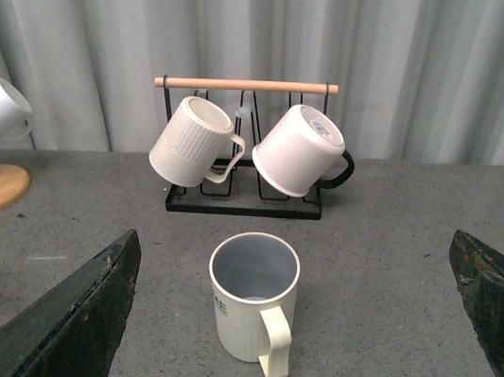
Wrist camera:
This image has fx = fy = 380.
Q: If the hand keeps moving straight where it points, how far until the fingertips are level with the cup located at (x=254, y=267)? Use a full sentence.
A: The approach depth from the fingertips to the cup located at (x=254, y=267) is about 21.0 centimeters.
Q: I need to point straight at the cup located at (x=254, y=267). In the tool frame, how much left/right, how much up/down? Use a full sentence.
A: To center the cup located at (x=254, y=267) on the tool axis, the gripper moves 1.1 centimeters left and 23.4 centimeters down.
